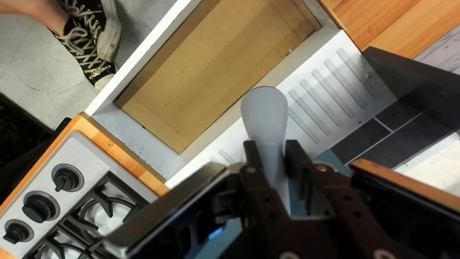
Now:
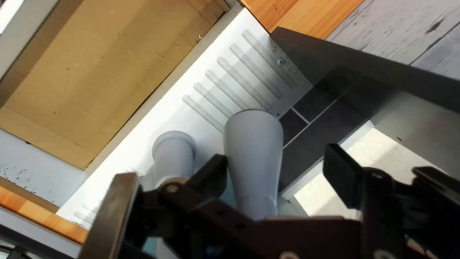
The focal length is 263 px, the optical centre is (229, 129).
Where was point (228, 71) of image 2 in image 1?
[320, 82]
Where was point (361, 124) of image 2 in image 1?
[445, 136]
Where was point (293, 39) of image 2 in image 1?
[387, 59]
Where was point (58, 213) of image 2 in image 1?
[166, 184]
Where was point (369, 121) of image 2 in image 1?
[455, 133]
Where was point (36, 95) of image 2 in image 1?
[156, 90]
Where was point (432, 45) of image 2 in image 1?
out of view
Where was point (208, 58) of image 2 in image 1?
[304, 70]
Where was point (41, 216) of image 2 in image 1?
[154, 184]
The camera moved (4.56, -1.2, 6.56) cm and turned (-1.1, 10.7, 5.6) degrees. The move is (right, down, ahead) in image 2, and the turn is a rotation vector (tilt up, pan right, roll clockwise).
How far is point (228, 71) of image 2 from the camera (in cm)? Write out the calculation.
Match in image 1: (320, 82)
Lens distortion: small
Without the rotation = (320, 82) rotated by (1.1, -10.7, -5.6) degrees = (263, 73)
Shift in x = 263 - 228 = 35 px
Pixels from centre = 263 - 229 = 34 px
Depth = (focal length * move right - pixels from centre * move ahead) / shift = (263 * 4.56 - 34 * 6.56) / 35 = (1199.28 - 223.04) / 35 = 976.24 / 35 = 27.9 cm
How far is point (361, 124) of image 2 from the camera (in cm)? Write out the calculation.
Match in image 1: (445, 136)
Lens distortion: small
Without the rotation = (445, 136) rotated by (1.1, -10.7, -5.6) degrees = (373, 114)
Shift in x = 373 - 361 = 12 px
Pixels from centre = 373 - 229 = 144 px
Depth = (focal length * move right - pixels from centre * move ahead) / shift = (263 * 4.56 - 144 * 6.56) / 12 = (1199.28 - 944.64) / 12 = 254.64 / 12 = 21.2 cm
